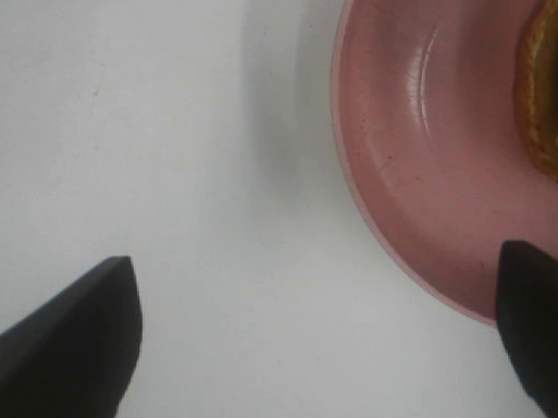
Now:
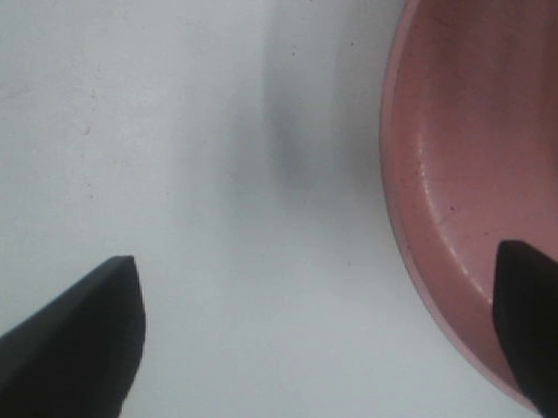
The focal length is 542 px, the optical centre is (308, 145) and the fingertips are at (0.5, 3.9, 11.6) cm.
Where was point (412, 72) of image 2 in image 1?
[355, 46]
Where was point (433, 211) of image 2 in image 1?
[375, 159]
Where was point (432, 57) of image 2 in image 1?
[371, 34]
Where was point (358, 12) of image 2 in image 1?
[316, 1]
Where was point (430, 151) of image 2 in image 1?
[371, 112]
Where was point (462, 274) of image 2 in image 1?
[401, 211]
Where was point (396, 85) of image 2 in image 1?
[342, 56]
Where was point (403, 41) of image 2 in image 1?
[348, 19]
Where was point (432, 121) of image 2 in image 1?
[372, 87]
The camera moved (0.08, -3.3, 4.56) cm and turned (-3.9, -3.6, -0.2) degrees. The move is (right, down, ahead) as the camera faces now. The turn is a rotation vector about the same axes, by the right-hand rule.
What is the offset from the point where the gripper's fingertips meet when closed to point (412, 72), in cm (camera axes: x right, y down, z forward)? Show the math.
Match in image 1: (355, 46)
Lens distortion: small
Without the rotation = (355, 46) rotated by (3.9, 3.6, 0.2) degrees = (391, 7)
Disparity in y = 7 − 72 = -65 px
Pixels from centre = 7 − 145 = -138 px
Depth = (focal length × move down − pixels from centre × move ahead) / disparity = (542 × (-3.3) − (-138) × 4.56) / (-65) = (-1788.6 − (-629.28)) / (-65) = -1159.32 / (-65) = 17.8 cm
Right of the camera = (x − centre x) × depth / focal length = (412 − 308) × 17.8 / 542 = 3.4 cm
Down from the camera = (y − centre y) × depth / focal length = (72 − 145) × 17.8 / 542 = -2.4 cm
Offset = (right, down, depth) − fingertips = (3.4, -2.4, 17.8) − (0.5, 3.9, 11.6) = (2.9, -6.3, 6.2) cm
Would the fingertips close on that exact spot? no
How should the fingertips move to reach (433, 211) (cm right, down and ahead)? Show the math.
Match in image 1: (375, 159)
Lens distortion: small
Without the rotation = (375, 159) rotated by (3.9, 3.6, 0.2) degrees = (410, 122)
Disparity in y = 122 − 211 = -89 px
Pixels from centre = 122 − 145 = -23 px
Depth = (focal length × move down − pixels from centre × move ahead) / disparity = (542 × (-3.3) − (-23) × 4.56) / (-89) = (-1788.6 − (-104.88)) / (-89) = -1683.72 / (-89) = 18.9 cm
Right of the camera = (x − centre x) × depth / focal length = (433 − 308) × 18.9 / 542 = 4.4 cm
Down from the camera = (y − centre y) × depth / focal length = (211 − 145) × 18.9 / 542 = 2.3 cm
Offset = (right, down, depth) − fingertips = (4.4, 2.3, 18.9) − (0.5, 3.9, 11.6) = (3.9, -1.6, 7.3) cm
Would the fingertips close on that exact spot? no
